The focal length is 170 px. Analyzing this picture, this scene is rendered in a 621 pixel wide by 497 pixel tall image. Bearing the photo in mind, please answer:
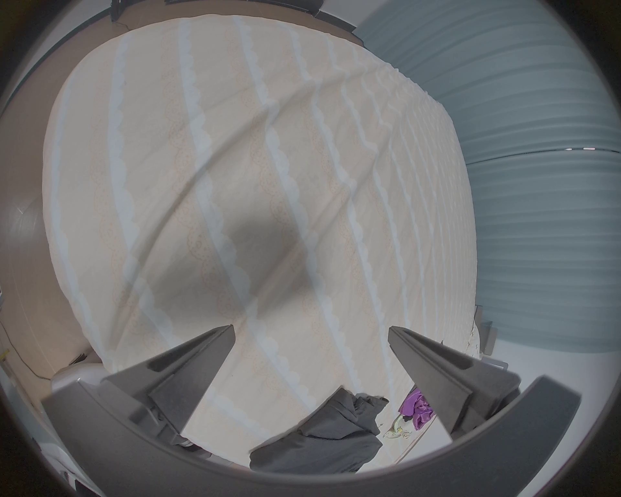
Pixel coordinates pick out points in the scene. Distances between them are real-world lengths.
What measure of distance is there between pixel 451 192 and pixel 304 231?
0.588m

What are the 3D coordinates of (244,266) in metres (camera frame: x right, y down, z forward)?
(-0.055, 0.015, 0.138)

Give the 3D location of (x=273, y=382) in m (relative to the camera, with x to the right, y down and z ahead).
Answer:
(-0.040, 0.147, 0.152)

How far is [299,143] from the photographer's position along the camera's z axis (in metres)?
0.162

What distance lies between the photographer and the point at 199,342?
0.211ft

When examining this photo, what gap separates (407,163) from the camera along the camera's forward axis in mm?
278

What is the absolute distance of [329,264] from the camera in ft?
0.601

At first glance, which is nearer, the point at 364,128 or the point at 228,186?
the point at 228,186

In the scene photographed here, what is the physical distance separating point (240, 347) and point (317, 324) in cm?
8.6

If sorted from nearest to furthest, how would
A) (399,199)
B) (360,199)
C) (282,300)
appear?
(282,300), (360,199), (399,199)

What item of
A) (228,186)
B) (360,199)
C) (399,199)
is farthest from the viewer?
(399,199)

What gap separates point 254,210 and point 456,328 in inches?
37.66

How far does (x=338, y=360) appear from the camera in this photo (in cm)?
19.8

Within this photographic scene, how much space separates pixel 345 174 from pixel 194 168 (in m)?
0.160

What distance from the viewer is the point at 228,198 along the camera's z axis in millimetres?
129

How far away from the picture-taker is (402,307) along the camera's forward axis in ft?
0.894

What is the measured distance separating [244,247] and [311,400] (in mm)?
217

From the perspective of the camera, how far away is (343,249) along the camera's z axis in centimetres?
19.3

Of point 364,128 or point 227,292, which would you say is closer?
point 227,292

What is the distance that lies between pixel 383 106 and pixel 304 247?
31.3 centimetres

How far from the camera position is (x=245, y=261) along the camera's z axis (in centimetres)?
13.8

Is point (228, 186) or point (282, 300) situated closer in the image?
point (228, 186)

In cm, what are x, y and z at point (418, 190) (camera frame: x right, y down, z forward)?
(22.1, -11.7, 29.5)
